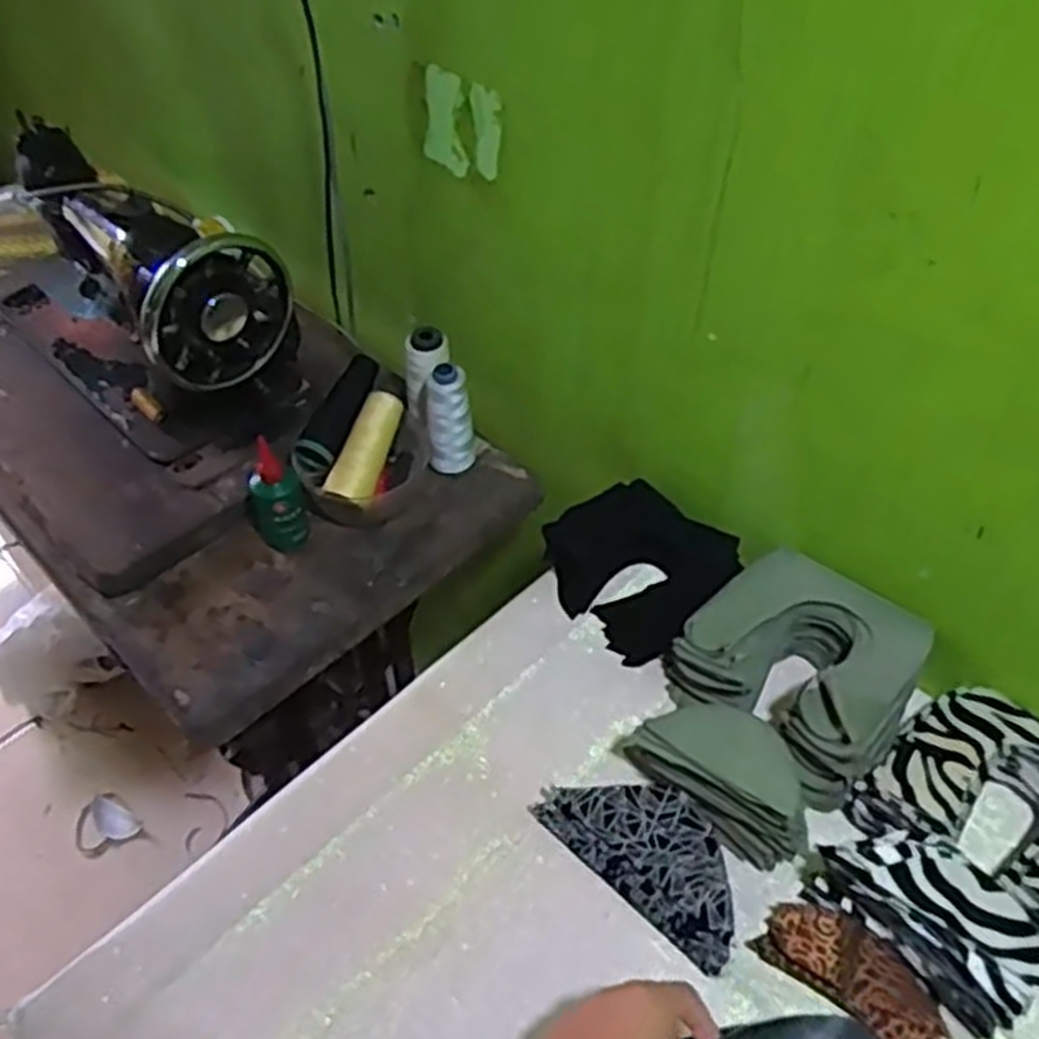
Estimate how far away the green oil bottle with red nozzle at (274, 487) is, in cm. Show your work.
Edge pixels: (265, 437), (283, 552)
Physical size: about 10.2 cm
Size in pixels = sqrt((283 - 265)^2 + (552 - 437)^2) = 116 px
Focal length: about 930 px
Distance = focal length * physical size / size in pixels = 930 * 10.2 / 116 = 81.8 cm
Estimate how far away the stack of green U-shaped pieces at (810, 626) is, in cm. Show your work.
Edge pixels: (696, 611), (884, 756)
Physical size: about 17.8 cm
Size in pixels = sqrt((884 - 696)^2 + (756 - 611)^2) = 237 px
Distance = focal length * physical size / size in pixels = 930 * 17.8 / 237 = 69.8 cm
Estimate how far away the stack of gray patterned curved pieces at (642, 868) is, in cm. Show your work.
Edge pixels: (544, 790), (729, 961)
Physical size: about 17.2 cm
Size in pixels = sqrt((729 - 544)^2 + (961 - 790)^2) = 252 px
Distance = focal length * physical size / size in pixels = 930 * 17.2 / 252 = 63.5 cm
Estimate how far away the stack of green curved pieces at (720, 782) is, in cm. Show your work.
Edge pixels: (654, 717), (806, 851)
Physical size: about 14.1 cm
Size in pixels = sqrt((806 - 654)^2 + (851 - 717)^2) = 203 px
Distance = focal length * physical size / size in pixels = 930 * 14.1 / 203 = 64.6 cm
